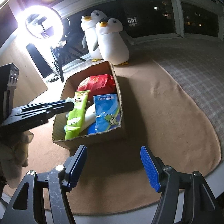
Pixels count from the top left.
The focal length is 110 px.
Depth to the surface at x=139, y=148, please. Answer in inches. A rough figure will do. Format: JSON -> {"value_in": 8}
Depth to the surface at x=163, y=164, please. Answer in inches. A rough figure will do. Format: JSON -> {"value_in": 3}
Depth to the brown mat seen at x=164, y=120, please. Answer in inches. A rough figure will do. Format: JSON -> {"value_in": 9}
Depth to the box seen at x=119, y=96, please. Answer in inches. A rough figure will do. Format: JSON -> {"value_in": 10}
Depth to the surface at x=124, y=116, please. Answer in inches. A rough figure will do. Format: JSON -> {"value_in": 11}
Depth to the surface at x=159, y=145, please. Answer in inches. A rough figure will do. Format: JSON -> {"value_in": 8}
